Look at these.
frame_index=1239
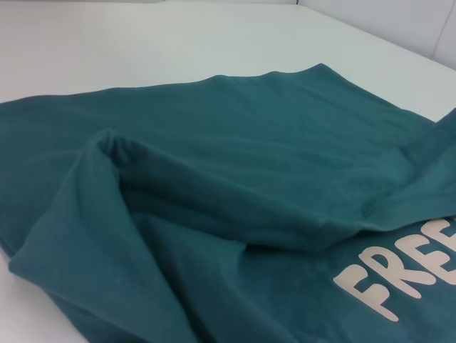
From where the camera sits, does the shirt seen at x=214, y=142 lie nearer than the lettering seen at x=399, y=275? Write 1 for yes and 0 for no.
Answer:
0
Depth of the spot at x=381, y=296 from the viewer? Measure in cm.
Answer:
29.4
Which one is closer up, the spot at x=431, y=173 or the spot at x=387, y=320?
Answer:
spot at x=387, y=320
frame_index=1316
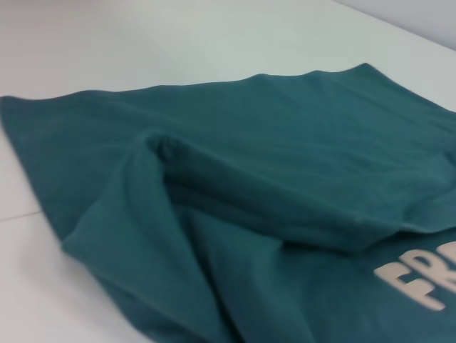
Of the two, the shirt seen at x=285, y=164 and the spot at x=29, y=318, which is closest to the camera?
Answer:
spot at x=29, y=318
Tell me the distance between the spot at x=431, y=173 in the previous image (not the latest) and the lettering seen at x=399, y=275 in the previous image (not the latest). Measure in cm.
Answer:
17.2
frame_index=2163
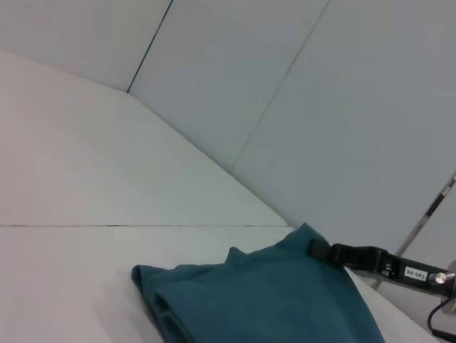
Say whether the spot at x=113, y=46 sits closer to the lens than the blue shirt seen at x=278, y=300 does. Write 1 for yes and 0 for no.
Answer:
0
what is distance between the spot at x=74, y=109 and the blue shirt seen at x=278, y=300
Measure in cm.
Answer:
52.3
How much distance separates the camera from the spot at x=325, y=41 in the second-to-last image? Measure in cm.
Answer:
79.5
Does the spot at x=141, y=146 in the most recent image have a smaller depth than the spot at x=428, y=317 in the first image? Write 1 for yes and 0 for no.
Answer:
0
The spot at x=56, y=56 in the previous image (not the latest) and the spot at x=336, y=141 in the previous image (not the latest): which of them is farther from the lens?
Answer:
spot at x=56, y=56 in the previous image (not the latest)
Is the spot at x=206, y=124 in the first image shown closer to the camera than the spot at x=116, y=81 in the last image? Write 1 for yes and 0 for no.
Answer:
1
